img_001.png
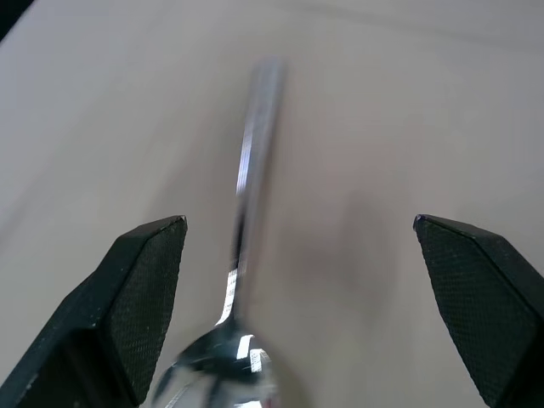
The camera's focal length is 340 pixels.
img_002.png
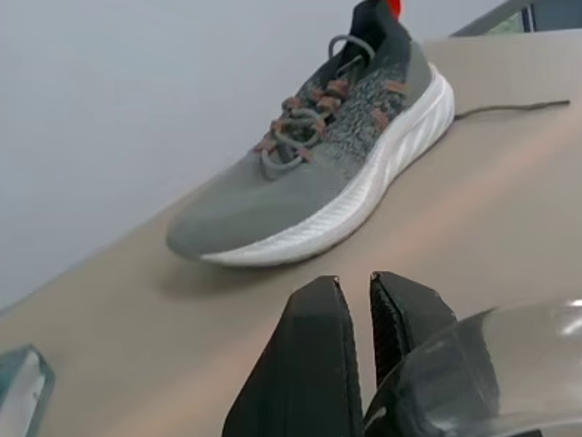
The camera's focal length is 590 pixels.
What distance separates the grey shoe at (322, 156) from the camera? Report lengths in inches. approximately 15.3 in
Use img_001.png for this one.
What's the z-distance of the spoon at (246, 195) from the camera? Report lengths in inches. approximately 5.5 in
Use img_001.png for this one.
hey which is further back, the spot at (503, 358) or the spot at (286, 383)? the spot at (286, 383)
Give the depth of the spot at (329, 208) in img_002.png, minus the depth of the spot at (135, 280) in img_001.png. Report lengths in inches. 12.0 in
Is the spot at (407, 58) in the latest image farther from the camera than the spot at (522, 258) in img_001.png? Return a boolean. true
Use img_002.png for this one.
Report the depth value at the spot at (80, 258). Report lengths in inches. approximately 25.6 in
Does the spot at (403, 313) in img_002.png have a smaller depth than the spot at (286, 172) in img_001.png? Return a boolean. true
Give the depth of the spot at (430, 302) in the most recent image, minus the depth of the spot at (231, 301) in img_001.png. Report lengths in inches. -1.4 in
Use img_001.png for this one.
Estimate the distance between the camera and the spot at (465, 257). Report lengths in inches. approximately 3.0 in
